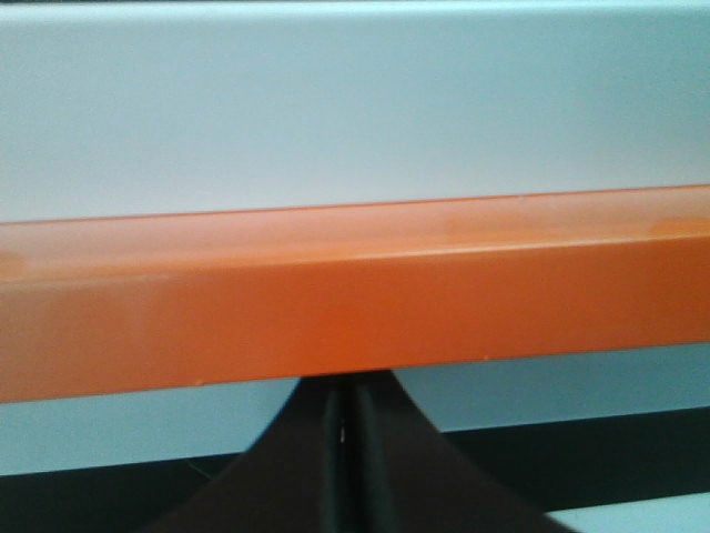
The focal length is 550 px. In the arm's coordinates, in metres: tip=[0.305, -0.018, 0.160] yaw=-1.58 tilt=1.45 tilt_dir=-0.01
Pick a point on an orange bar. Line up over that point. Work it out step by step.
Orange bar: at (355, 301)
Going straight down, the gripper lands at: (345, 378)
Gap right in the image ≈ 0.002 m
Gap up in the image ≈ -0.018 m (measured parallel to the ground, though from here the point appears above the landing spot)
Image right, in the arm's axes = (cos(yaw), sin(yaw)) = (cos(-1.58), sin(-1.58)) = (-0.009, -1.000)
Image up, in the arm's axes = (-sin(yaw), cos(yaw)) = (1.000, -0.009)
Move = gap right × image right + gap up × image up = 0.002 × (-0.009, -1.000) + (-0.018) × (1.000, -0.009) = (-0.018, -0.002) m
Target = tip + move = (0.305, -0.018) + (-0.018, -0.002) = (0.287, -0.020) m
Distance to move = √((-0.018)² + (-0.002)²) = 0.018 m
Lined up before moving (within 0.02 m)? 0.018 < 0.02, so yes
